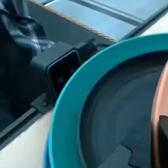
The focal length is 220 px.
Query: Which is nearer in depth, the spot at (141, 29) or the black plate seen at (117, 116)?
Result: black plate seen at (117, 116)
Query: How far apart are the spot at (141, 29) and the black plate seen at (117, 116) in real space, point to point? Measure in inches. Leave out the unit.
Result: 8.6
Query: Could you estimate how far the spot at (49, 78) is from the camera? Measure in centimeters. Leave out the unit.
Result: 23.4
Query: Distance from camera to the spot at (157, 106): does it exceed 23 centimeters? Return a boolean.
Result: False
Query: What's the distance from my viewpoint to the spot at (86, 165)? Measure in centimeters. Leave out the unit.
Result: 17.3
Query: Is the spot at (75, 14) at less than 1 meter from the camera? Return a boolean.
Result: False
